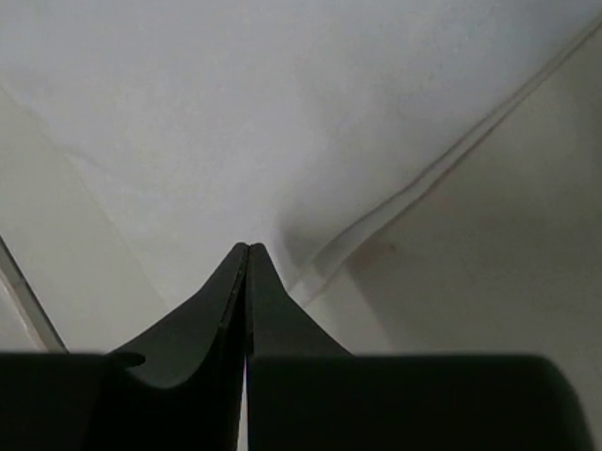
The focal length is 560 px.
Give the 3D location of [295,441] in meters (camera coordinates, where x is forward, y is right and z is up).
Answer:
(0.031, 0.000, -0.012)

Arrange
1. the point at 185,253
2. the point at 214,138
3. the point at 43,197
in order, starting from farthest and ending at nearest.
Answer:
the point at 43,197, the point at 185,253, the point at 214,138

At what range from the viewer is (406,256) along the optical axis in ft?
0.504

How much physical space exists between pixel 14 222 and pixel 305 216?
24.6cm

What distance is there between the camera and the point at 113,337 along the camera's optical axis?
1.020 feet

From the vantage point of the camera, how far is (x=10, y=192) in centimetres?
32.1

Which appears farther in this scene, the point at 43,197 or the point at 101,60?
the point at 43,197

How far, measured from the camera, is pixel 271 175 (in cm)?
17.2

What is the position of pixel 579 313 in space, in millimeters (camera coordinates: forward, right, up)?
(130, 63, -20)

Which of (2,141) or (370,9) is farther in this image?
(2,141)

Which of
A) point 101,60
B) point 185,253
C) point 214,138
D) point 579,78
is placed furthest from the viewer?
point 185,253

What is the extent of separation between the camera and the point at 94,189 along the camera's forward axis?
0.250 m

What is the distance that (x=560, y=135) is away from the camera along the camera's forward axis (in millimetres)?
114

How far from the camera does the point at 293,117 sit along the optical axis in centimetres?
15.6

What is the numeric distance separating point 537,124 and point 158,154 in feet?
0.444

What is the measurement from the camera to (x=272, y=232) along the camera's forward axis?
0.184 metres

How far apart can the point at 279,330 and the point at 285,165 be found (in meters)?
0.086

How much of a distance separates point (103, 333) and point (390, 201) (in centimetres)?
23.1

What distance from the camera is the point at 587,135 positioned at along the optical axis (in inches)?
4.38

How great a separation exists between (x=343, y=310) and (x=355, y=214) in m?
0.037

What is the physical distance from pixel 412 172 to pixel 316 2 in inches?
1.90

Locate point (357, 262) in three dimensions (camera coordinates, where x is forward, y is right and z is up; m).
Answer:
(0.166, 0.017, -0.011)
